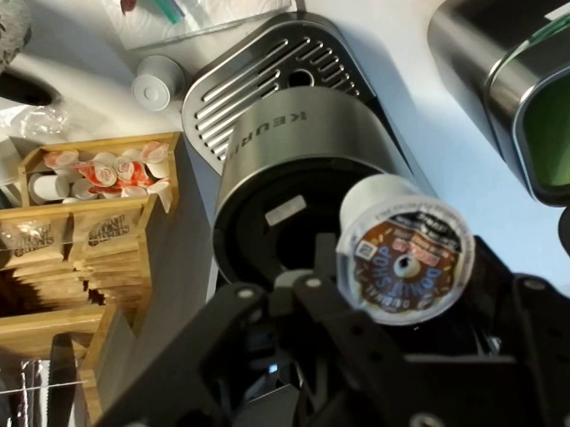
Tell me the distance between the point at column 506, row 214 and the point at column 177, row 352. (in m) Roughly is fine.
0.63
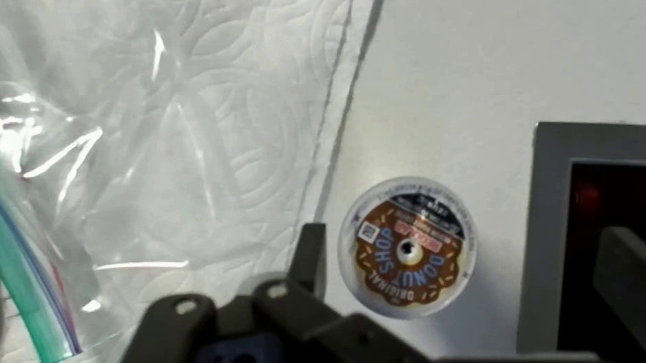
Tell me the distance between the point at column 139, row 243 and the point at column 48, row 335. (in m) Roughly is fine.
0.05
